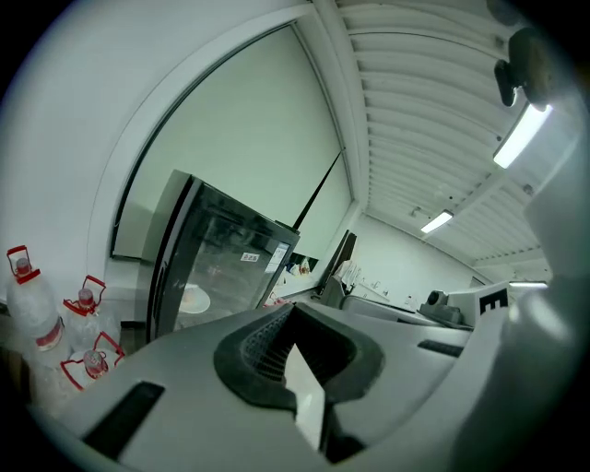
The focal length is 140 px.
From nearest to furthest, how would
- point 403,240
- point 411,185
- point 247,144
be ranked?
point 247,144
point 411,185
point 403,240

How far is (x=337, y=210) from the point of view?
283.2 cm

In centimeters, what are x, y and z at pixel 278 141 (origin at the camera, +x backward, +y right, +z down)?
(-103.7, -12.2, -80.2)

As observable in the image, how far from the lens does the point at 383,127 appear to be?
4.633 feet

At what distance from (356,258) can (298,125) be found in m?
3.52

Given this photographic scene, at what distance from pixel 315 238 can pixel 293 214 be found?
982 millimetres

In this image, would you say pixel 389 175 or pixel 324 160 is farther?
pixel 389 175

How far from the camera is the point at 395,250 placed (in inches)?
130.85

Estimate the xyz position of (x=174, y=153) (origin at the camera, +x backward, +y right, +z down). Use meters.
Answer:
(-0.541, -0.631, -0.443)

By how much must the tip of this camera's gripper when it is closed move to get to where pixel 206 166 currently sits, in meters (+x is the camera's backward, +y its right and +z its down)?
(-0.609, -0.535, -0.483)

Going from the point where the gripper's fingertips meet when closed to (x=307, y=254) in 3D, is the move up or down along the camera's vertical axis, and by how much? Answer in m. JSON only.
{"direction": "down", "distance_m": 0.294}

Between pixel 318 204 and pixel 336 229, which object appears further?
pixel 336 229

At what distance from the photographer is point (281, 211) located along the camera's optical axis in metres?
1.50

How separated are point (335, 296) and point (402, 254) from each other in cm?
299.7

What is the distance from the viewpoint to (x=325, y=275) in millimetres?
3375

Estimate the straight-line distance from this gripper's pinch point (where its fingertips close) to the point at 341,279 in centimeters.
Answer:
309.0

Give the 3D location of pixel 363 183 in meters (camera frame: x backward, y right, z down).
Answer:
(-2.731, 1.524, -1.145)

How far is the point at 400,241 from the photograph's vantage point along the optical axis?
10.892ft

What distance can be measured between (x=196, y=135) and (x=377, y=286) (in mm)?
4297

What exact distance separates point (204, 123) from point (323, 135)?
133.3cm

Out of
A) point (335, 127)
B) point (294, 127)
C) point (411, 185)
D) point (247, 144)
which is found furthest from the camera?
point (411, 185)

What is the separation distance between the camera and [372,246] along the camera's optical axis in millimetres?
3598

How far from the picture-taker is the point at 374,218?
3.72m

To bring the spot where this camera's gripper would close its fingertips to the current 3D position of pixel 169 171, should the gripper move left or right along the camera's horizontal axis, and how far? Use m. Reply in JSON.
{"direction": "left", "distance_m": 0.676}

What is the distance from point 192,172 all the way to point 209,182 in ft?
0.42

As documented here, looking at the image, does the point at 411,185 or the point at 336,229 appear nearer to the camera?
the point at 411,185

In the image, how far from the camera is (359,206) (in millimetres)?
3499
